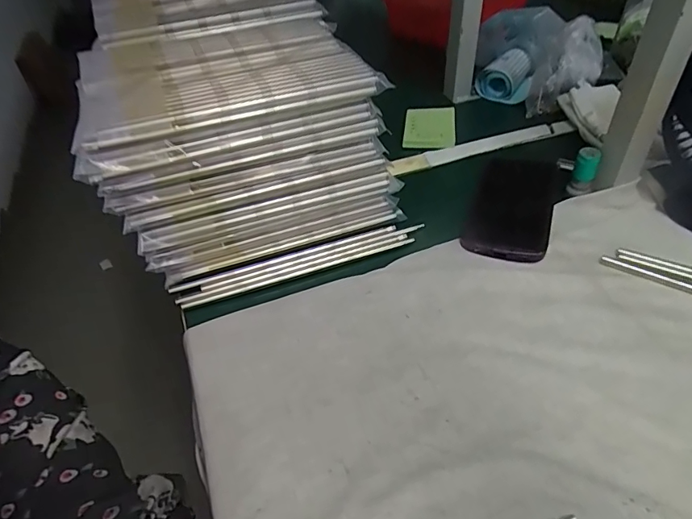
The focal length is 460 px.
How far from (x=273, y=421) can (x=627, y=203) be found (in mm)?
418

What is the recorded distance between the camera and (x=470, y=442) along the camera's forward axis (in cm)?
31.2

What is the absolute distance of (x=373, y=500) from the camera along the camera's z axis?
0.287 meters

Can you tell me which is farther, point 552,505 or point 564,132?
point 564,132

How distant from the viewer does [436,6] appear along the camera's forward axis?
1.049 metres

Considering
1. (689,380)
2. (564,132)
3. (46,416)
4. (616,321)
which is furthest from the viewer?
(564,132)

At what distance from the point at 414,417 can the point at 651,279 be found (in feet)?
0.836

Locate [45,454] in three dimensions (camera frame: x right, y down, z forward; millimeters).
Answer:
(-169, 110, 261)

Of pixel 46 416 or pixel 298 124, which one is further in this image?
pixel 298 124

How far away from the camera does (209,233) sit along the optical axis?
0.416 m

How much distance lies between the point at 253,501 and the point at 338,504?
5.4cm

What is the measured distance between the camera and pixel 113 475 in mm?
269

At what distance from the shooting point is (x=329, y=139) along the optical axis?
40.7 cm

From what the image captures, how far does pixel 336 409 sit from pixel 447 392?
0.270 ft

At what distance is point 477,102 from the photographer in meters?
0.707

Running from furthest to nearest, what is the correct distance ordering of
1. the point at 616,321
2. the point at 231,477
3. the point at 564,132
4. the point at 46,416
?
1. the point at 564,132
2. the point at 616,321
3. the point at 231,477
4. the point at 46,416

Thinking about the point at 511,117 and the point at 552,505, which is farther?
the point at 511,117

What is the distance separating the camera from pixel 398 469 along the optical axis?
0.301 m

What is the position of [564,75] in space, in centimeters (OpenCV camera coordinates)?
(30.0, -25.3, 63.6)

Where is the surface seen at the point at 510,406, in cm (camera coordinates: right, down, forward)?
(11.7, 10.5, 33.0)

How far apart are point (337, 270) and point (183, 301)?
0.473 ft

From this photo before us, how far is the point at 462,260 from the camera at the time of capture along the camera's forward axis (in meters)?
0.438

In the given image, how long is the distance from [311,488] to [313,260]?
0.215m
